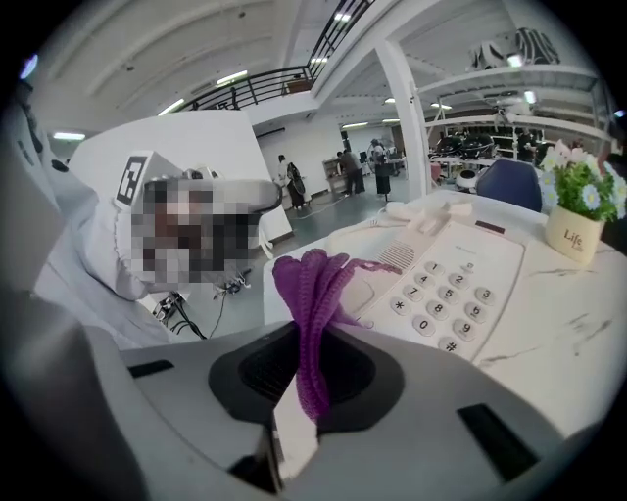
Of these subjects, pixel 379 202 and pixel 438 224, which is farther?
pixel 379 202

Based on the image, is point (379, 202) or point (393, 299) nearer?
point (393, 299)

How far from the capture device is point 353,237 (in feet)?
1.144

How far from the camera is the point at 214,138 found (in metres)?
1.529

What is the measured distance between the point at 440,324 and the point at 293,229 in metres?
2.894

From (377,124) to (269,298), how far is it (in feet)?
19.941

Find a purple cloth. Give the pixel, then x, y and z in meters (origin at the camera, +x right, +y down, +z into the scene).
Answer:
(309,289), at (-0.002, 0.028, 0.098)

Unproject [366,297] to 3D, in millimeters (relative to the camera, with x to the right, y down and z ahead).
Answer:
(60, 55, 154)

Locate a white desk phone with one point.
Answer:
(451, 285)

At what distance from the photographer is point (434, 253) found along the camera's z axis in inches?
5.54

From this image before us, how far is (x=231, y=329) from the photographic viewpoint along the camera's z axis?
122.3 cm

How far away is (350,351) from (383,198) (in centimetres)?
366.7

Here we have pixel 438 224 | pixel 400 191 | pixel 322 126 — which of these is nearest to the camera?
pixel 438 224

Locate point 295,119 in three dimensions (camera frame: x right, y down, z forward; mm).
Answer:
(-478, -3565, 3315)

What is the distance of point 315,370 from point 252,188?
152 mm

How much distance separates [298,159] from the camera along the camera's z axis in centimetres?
398.8

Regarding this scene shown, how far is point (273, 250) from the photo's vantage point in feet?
7.684

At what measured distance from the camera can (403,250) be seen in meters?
0.171

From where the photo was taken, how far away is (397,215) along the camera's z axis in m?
0.323
